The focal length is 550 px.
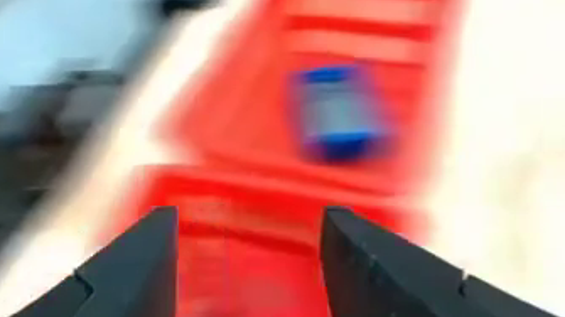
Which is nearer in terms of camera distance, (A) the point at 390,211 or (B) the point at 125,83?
(A) the point at 390,211

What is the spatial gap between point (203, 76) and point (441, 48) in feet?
0.376

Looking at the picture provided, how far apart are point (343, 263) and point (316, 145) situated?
7.72 inches

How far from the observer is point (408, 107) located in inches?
12.45

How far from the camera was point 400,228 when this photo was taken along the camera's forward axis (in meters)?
0.202

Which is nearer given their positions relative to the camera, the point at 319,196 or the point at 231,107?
the point at 319,196

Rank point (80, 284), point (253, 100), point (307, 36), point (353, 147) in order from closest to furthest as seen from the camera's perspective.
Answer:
point (80, 284) < point (353, 147) < point (253, 100) < point (307, 36)

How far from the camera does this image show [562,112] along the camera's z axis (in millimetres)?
306

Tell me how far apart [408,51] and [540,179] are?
10.2cm

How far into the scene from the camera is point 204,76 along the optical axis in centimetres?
26.3

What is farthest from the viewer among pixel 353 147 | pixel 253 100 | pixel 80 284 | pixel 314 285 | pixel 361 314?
pixel 253 100

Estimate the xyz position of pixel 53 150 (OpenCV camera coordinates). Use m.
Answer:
(-0.125, -0.004, 0.282)

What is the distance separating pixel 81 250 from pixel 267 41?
15.9cm

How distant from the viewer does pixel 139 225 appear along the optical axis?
3.65 inches

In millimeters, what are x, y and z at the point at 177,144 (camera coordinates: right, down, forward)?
(-47, -6, 238)

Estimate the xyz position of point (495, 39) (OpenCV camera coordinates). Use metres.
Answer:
(0.126, -0.073, 0.352)

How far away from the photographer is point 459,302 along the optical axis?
0.234 feet

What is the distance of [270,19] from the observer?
32.6 cm

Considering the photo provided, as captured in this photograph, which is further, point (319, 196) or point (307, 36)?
point (307, 36)

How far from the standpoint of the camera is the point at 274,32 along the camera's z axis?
0.331 metres

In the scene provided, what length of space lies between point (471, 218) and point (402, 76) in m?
0.101

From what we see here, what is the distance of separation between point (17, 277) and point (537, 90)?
0.292 meters

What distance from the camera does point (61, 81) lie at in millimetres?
289
